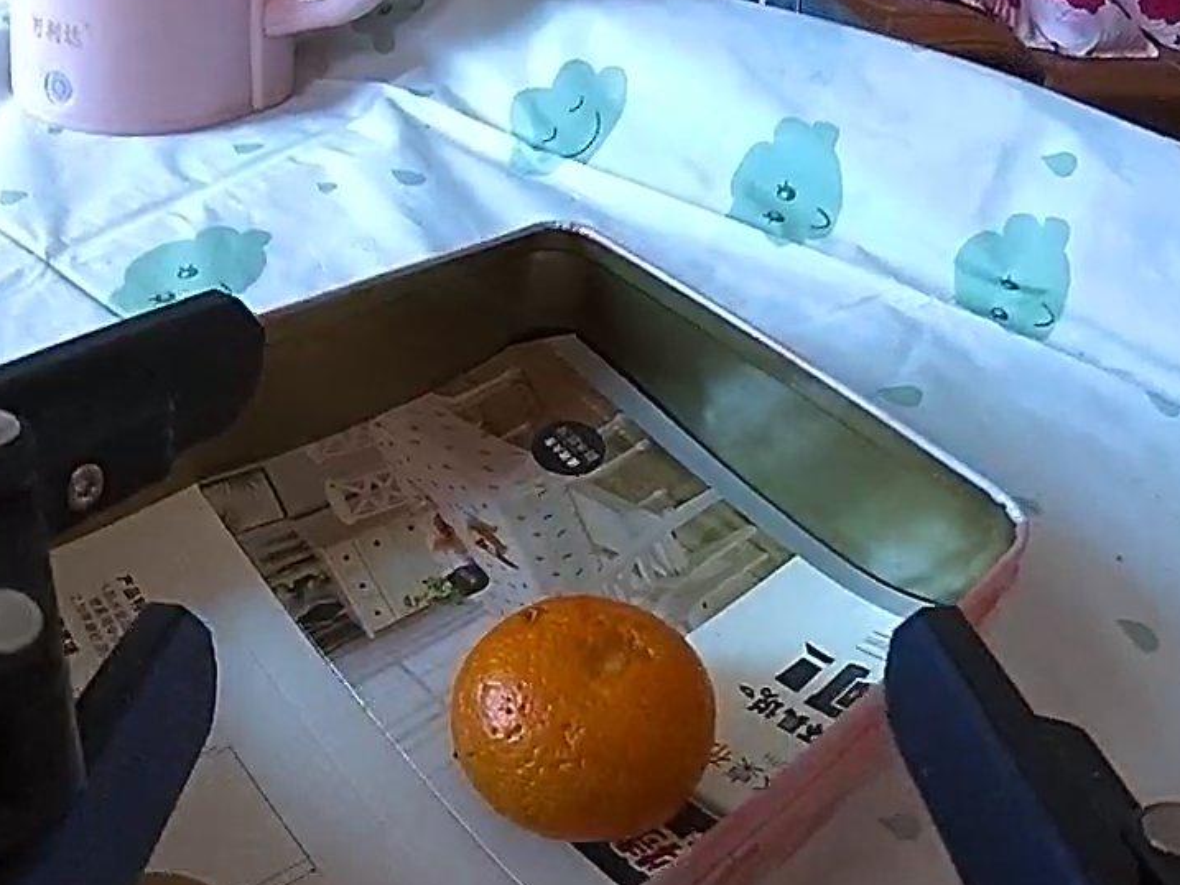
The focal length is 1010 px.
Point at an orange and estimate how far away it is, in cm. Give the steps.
Location: (583, 706)
Edges: (450, 718), (715, 718)
Apparent size = 715 - 450 = 265 px
Physical size ≈ 4.5 cm
Depth = focal length · physical size / apparent size = 1010 · 4.5 / 265 = 17.2 cm
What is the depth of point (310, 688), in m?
0.19
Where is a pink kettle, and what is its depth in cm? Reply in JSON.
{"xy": [163, 9], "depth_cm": 38.1}
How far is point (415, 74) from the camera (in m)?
0.44
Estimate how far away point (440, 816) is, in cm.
17.2
